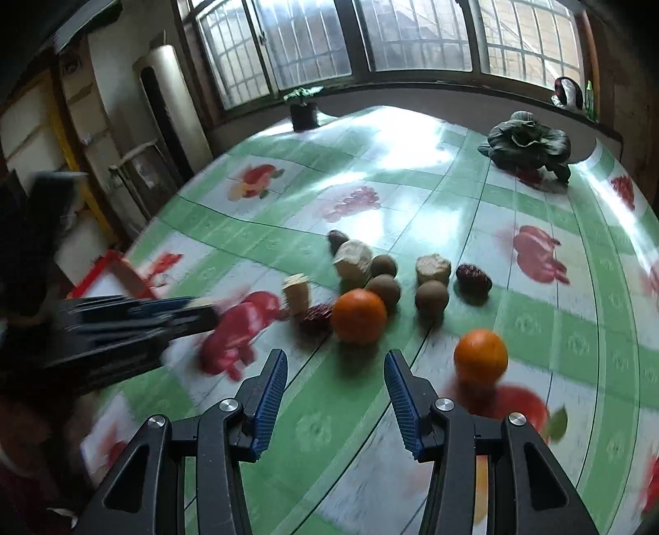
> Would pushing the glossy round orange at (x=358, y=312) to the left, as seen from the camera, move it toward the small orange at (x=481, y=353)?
No
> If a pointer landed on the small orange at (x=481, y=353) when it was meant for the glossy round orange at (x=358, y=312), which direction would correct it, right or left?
Left
